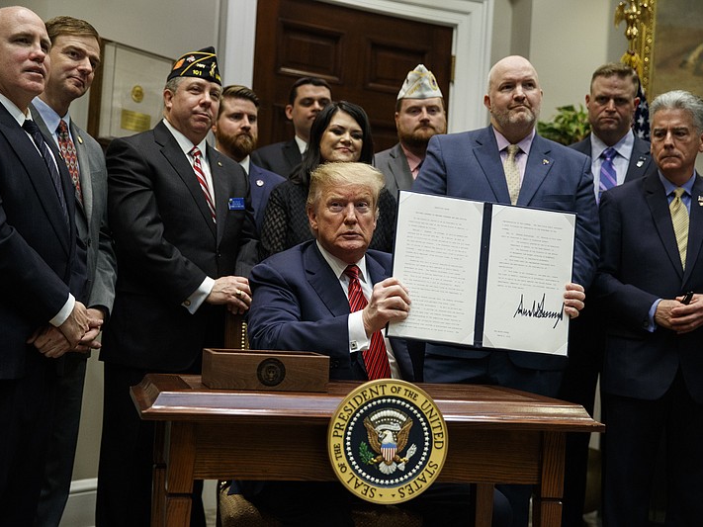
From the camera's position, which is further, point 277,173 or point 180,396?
point 277,173

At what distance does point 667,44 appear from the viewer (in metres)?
5.59

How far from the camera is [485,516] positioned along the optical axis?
254cm

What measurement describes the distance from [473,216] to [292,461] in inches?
36.4

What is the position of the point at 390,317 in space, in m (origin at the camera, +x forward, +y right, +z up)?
(2.53, 0.10, -0.15)

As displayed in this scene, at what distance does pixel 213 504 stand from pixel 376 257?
2.29m

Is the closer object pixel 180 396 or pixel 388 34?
pixel 180 396

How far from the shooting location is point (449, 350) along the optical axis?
309 cm

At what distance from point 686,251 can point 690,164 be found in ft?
1.16

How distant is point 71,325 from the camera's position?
270 centimetres

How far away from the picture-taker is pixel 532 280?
8.92 feet

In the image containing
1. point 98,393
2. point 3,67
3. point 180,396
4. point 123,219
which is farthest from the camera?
point 98,393

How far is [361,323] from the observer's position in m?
2.54

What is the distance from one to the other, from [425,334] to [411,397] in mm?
477

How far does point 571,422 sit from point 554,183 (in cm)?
130

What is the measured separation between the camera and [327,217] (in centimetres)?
277

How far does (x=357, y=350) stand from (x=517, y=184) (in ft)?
3.69

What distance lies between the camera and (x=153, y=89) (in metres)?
4.46

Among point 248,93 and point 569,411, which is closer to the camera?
point 569,411

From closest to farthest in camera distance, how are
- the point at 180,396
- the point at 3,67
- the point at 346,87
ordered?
the point at 180,396
the point at 3,67
the point at 346,87

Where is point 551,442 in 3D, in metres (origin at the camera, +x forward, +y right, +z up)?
(2.26, 0.48, -0.43)

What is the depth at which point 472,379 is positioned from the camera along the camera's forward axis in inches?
121

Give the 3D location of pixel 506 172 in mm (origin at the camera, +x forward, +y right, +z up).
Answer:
(3401, 560, 328)
